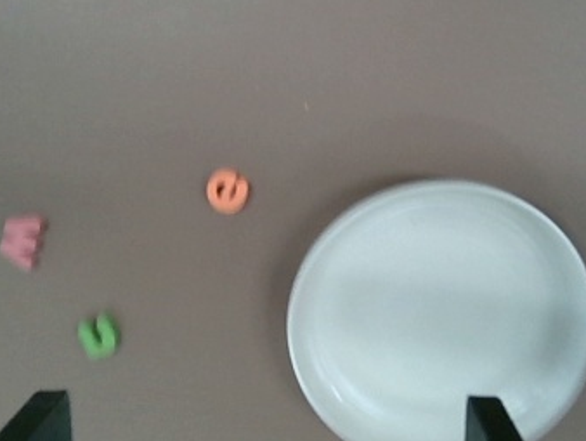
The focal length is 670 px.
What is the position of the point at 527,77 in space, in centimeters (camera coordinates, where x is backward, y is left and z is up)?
(-41.2, -14.8, 9.0)

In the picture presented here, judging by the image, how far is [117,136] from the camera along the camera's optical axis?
1.451ft

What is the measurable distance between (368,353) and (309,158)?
0.458 ft

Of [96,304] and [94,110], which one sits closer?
[94,110]

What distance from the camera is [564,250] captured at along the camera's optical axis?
41.8 centimetres

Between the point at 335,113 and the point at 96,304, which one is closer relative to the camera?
the point at 335,113

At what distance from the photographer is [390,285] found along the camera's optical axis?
1.475 feet

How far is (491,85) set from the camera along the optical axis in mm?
415

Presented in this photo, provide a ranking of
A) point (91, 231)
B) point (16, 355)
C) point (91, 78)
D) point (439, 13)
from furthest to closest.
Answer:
point (16, 355)
point (91, 231)
point (91, 78)
point (439, 13)

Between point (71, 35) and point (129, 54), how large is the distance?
3.9 centimetres

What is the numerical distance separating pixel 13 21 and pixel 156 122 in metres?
0.111

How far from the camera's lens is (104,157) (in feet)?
1.466

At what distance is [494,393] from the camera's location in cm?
46.6

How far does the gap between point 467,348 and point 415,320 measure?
0.135 ft

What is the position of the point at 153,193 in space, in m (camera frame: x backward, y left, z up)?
(-0.451, 0.093, 0.019)

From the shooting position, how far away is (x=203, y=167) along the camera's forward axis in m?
0.444

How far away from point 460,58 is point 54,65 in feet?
0.853

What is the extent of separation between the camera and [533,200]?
1.422 feet

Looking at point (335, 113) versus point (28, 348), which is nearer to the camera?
point (335, 113)

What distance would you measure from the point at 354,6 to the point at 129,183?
0.615 feet

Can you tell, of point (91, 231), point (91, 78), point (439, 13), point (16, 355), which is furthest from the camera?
point (16, 355)

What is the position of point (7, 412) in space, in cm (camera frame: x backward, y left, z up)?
(-50.6, 20.7, -13.8)

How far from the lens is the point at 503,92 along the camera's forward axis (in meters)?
0.415
